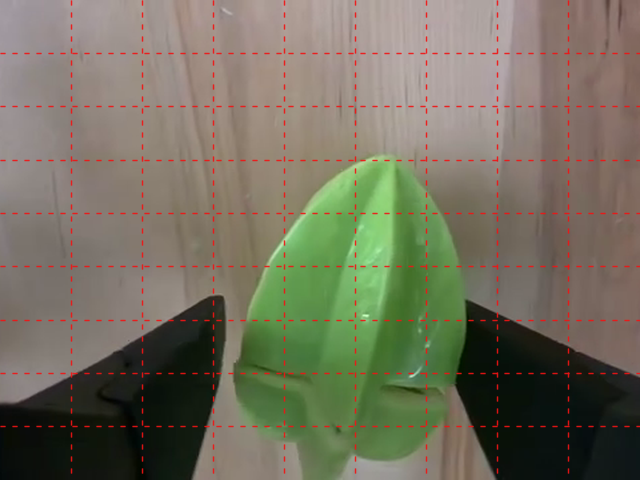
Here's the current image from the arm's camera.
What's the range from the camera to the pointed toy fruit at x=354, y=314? I'd say 0.09 m.
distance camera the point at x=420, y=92 It's roughly 0.11 m from the lens.
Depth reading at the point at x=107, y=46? It's 0.10 m away.
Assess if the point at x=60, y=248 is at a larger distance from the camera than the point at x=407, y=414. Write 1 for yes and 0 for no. 1
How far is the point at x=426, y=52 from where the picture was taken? The point at x=426, y=52 sits about 0.11 m away.
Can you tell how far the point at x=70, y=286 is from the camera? Looks like 0.12 m.
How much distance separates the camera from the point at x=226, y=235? Estimated at 0.12 m.
